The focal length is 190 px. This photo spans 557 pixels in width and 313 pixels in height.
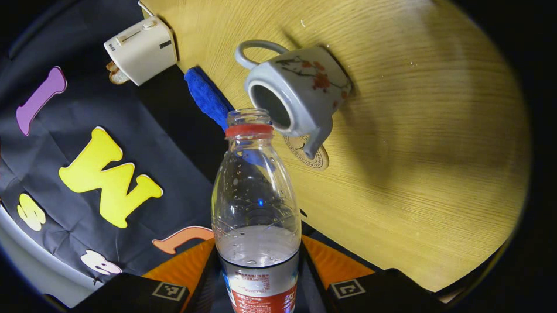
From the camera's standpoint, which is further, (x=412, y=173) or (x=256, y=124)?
(x=412, y=173)

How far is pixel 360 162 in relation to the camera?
0.209 meters

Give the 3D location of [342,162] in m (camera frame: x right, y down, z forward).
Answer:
(0.088, 0.009, 0.241)

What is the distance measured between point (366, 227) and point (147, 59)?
584 millimetres

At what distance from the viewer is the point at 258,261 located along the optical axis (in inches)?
3.36

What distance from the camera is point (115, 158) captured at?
41.2cm

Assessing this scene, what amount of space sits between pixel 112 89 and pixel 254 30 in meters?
0.513

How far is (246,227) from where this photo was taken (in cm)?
9.0

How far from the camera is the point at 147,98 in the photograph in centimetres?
43.1

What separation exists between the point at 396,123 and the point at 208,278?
0.184 metres

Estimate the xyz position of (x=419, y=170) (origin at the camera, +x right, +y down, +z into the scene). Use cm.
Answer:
(13.3, 1.4, 13.8)

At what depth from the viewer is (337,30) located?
0.108 metres

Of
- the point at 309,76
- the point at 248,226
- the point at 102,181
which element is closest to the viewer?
the point at 248,226

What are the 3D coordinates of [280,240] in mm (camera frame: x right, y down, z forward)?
(2, 53, 94)

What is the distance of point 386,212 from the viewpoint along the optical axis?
221 millimetres

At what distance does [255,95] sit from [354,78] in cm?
8.6

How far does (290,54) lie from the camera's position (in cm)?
11.4

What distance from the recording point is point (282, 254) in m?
0.092

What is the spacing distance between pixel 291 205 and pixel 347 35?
0.145 metres

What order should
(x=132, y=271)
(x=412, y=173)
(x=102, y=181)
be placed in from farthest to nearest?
(x=132, y=271) → (x=102, y=181) → (x=412, y=173)

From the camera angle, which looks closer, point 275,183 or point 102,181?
point 275,183

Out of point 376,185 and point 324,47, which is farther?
point 376,185

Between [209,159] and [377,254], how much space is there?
56.5cm
